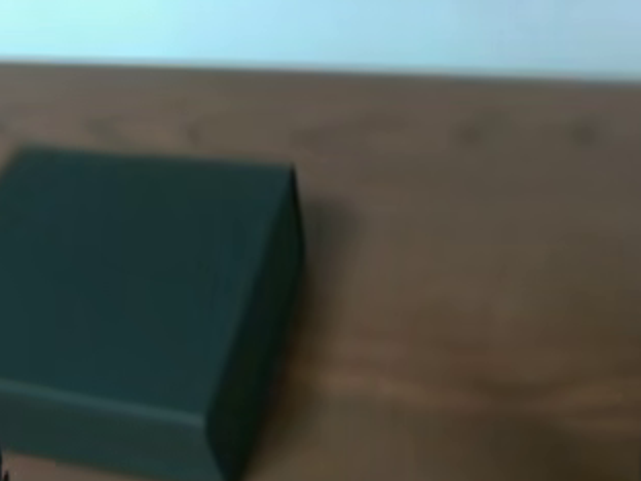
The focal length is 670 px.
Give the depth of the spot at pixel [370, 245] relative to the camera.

482 millimetres

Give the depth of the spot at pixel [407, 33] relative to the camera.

622 millimetres

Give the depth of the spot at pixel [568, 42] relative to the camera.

598 millimetres

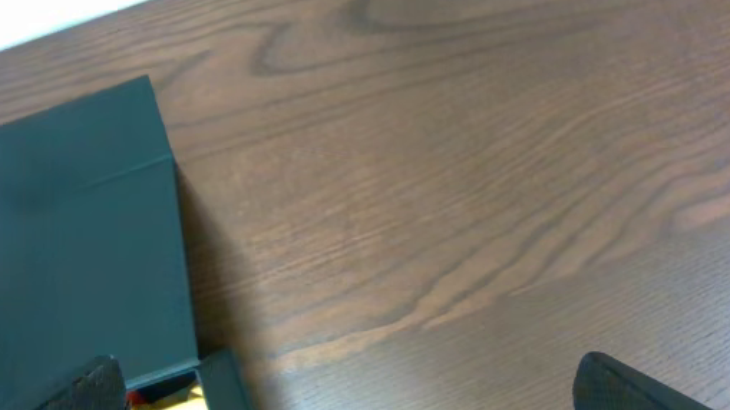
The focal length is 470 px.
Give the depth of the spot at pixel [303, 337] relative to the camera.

373 millimetres

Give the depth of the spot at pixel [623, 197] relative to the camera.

401 millimetres

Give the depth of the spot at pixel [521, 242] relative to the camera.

392 millimetres

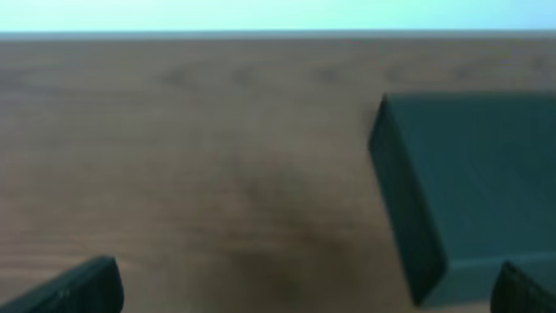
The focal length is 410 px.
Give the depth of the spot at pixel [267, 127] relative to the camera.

457 millimetres

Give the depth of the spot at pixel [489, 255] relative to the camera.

280 millimetres

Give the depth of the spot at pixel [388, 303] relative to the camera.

336 millimetres

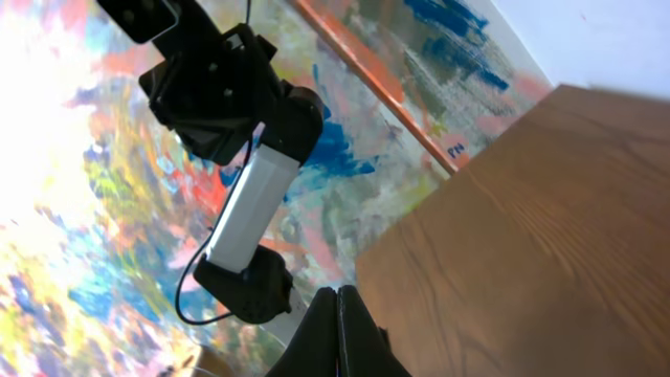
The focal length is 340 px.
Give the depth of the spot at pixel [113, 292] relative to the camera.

1519 millimetres

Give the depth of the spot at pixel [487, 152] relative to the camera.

984 millimetres

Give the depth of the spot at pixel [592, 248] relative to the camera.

568 millimetres

